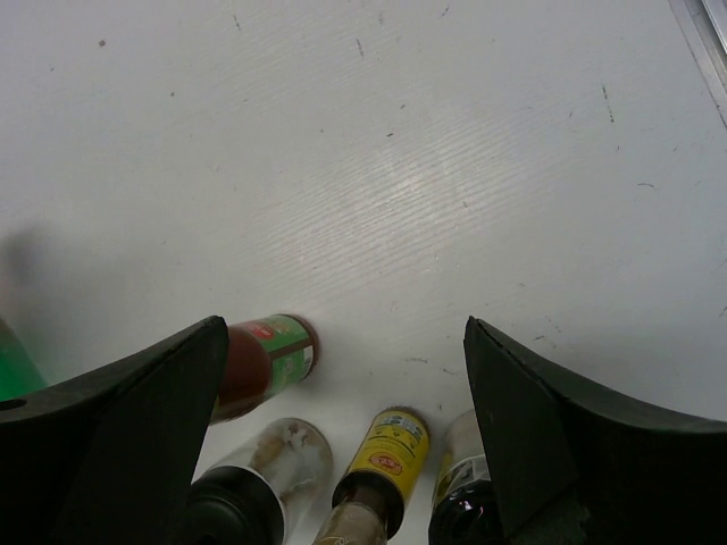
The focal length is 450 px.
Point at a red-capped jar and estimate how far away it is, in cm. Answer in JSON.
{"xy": [274, 351], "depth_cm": 26.4}
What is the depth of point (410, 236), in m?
0.316
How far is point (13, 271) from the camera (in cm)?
40.4
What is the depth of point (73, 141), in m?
0.384
